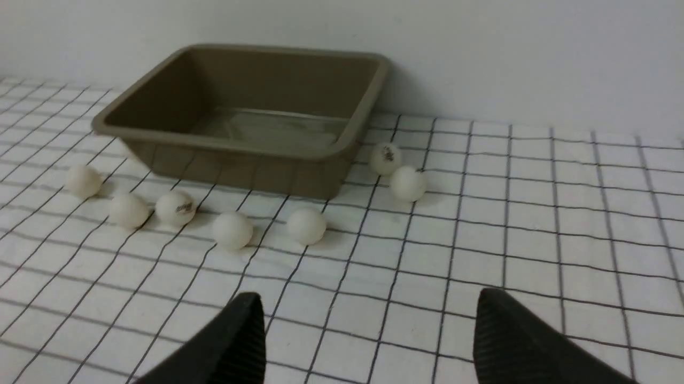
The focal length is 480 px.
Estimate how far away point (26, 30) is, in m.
0.69
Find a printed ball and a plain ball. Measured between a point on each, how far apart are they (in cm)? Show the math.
Printed ball: pixel (174, 207), depth ≈ 47.7 cm
Plain ball: pixel (233, 230), depth ≈ 45.1 cm
Difference across the image ≈ 6.8 cm
Depth difference = 47.7 − 45.1 = 2.6 cm
Total distance = √(difference across the image² + depth difference²) = √(6.8² + 2.6²) = 7.3 cm
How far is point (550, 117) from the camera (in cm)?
54.6
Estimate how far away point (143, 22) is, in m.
0.62
